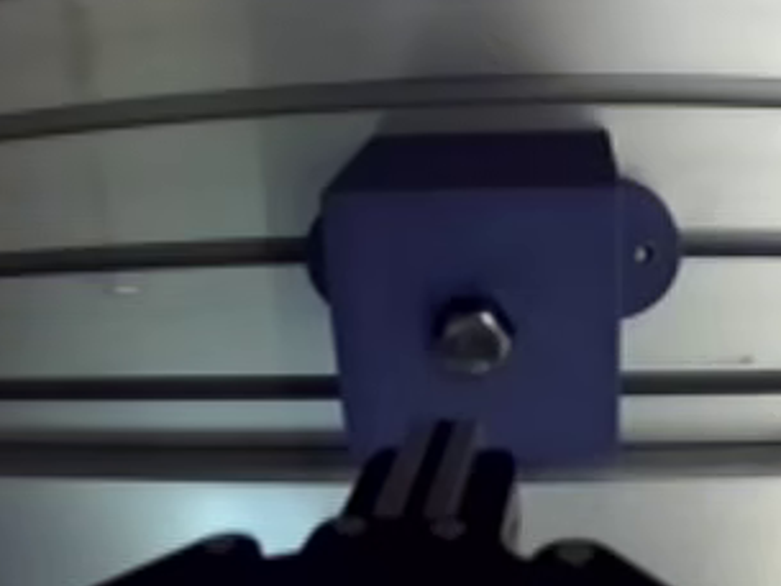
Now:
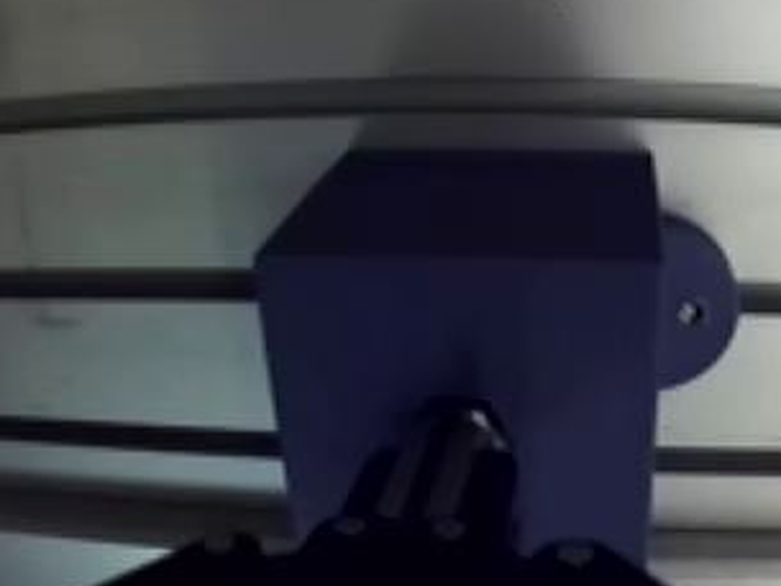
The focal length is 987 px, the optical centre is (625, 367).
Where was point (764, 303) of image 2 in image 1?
[702, 247]
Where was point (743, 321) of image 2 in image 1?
[686, 262]
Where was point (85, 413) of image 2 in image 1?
[144, 369]
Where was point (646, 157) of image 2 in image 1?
[604, 133]
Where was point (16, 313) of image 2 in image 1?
[86, 285]
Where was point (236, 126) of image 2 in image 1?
[282, 120]
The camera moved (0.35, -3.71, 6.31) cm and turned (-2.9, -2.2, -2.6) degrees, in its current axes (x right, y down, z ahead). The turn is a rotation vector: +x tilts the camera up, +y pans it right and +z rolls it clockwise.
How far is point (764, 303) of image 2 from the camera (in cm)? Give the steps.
In image 1: (702, 247)
Lens distortion: small
Corrected for the turn = (702, 247) rotated by (2.9, 2.2, 2.6) degrees = (748, 200)
Parallax in y = 200 - 303 = -103 px
Pixels from centre = 200 - 367 = -167 px
Depth = (focal length * move down - pixels from centre * move ahead) / parallax = (987 * (-3.71) - (-167) * 6.31) / (-103) = (-3661.77 - (-1053.77)) / (-103) = -2608 / (-103) = 25.3 cm
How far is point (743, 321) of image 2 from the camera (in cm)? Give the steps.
In image 1: (686, 262)
Lens distortion: small
Corrected for the turn = (686, 262) rotated by (2.9, 2.2, 2.6) degrees = (731, 215)
Parallax in y = 215 - 321 = -106 px
Pixels from centre = 215 - 367 = -152 px
Depth = (focal length * move down - pixels from centre * move ahead) / parallax = (987 * (-3.71) - (-152) * 6.31) / (-106) = (-3661.77 - (-959.12)) / (-106) = -2702.65 / (-106) = 25.5 cm
